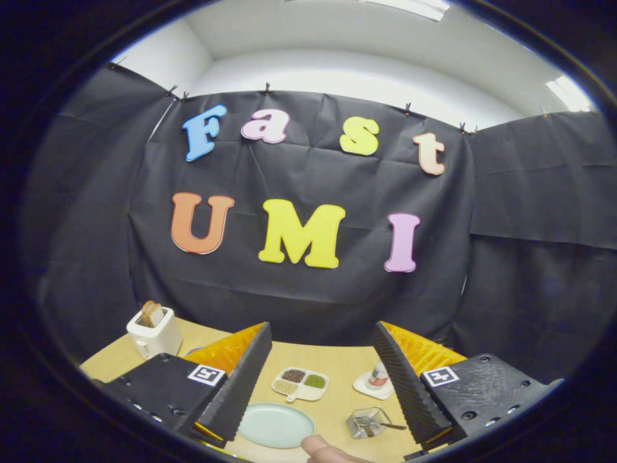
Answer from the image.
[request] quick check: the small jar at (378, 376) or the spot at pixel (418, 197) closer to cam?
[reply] Closer: the small jar at (378, 376)
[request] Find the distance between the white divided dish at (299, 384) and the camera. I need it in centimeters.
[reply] About 45.1 centimeters from the camera.
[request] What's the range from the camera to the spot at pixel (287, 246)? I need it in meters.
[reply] Roughly 0.837 meters.
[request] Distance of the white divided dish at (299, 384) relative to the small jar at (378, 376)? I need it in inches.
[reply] The distance is about 9.2 inches.
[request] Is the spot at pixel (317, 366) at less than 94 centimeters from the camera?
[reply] yes
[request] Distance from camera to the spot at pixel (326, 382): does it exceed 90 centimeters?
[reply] no
